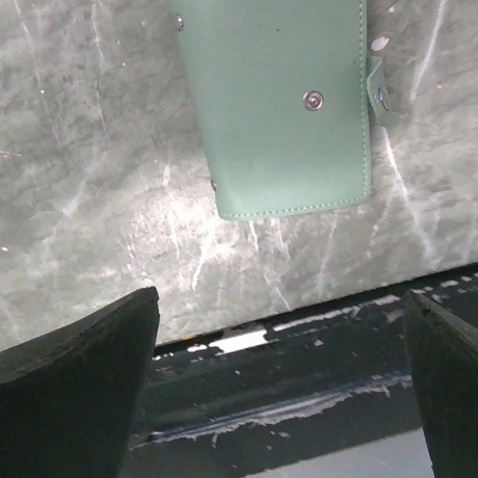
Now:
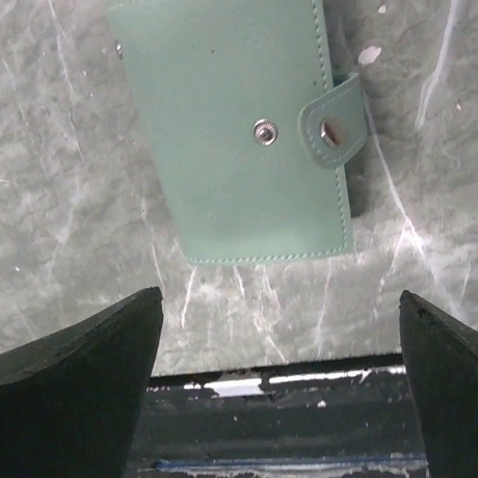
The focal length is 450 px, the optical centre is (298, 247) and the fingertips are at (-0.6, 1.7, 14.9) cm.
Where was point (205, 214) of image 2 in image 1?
[249, 174]
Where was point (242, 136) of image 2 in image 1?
[293, 103]
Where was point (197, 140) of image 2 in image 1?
[250, 107]
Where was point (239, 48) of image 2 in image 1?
[299, 29]
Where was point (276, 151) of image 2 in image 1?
[321, 116]
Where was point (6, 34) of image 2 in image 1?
out of view
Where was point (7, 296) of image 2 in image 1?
out of view
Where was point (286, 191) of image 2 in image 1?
[324, 150]
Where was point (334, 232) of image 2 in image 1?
[356, 185]
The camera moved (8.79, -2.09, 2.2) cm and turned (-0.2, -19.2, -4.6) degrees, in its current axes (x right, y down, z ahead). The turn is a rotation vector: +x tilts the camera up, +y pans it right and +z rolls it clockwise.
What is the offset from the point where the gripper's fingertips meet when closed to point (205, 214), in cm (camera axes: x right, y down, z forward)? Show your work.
Match in image 1: (249, 174)
Lens distortion: small
With the camera's turn undone = (249, 174) rotated by (0.2, 19.2, 4.6) degrees = (408, 173)
Shift in x = 408 - 205 = 203 px
Pixels from centre = 408 - 298 = 110 px
Depth = (focal length * move right - pixels from centre * move ahead) / shift = (450 * 8.79 - 110 * 2.2) / 203 = (3955.5 - 242) / 203 = 3713.5 / 203 = 18.3 cm
Right of the camera = (x - centre x) * depth / focal length = (205 - 298) * 18.3 / 450 = -3.8 cm
Down from the camera = (y - centre y) * depth / focal length = (214 - 247) * 18.3 / 450 = -1.3 cm
Offset = (right, down, depth) - fingertips = (-3.8, -1.3, 18.3) - (-0.6, 1.7, 14.9) = (-3.2, -3.0, 3.4) cm
Would the fingertips close on that exact spot? no
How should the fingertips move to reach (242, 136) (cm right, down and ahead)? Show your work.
Match in image 1: (293, 103)
Lens distortion: small
With the camera's turn undone = (293, 103) rotated by (0.2, 19.2, 4.6) degrees = (462, 99)
Shift in x = 462 - 242 = 220 px
Pixels from centre = 462 - 298 = 164 px
Depth = (focal length * move right - pixels from centre * move ahead) / shift = (450 * 8.79 - 164 * 2.2) / 220 = (3955.5 - 360.8) / 220 = 3594.7 / 220 = 16.3 cm
Right of the camera = (x - centre x) * depth / focal length = (242 - 298) * 16.3 / 450 = -2.0 cm
Down from the camera = (y - centre y) * depth / focal length = (136 - 247) * 16.3 / 450 = -4.0 cm
Offset = (right, down, depth) - fingertips = (-2.0, -4.0, 16.3) - (-0.6, 1.7, 14.9) = (-1.4, -5.7, 1.4) cm
Would the fingertips close on that exact spot? no
